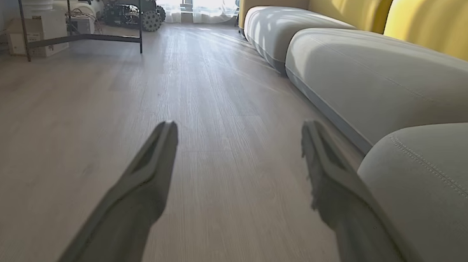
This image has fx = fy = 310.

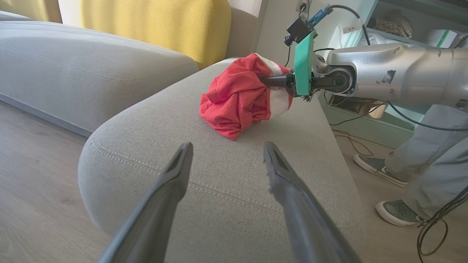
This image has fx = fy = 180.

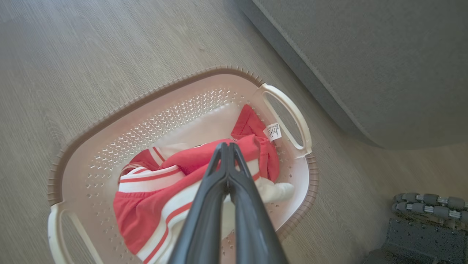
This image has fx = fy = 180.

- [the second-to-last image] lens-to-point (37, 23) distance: 36.6in
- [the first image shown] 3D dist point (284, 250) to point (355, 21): 70.2in
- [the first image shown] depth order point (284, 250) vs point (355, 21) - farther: point (355, 21)
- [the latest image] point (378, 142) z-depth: 12.1in
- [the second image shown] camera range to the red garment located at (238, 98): 12.5in
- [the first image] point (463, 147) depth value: 21.0in
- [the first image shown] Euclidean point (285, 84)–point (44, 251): 57.2in
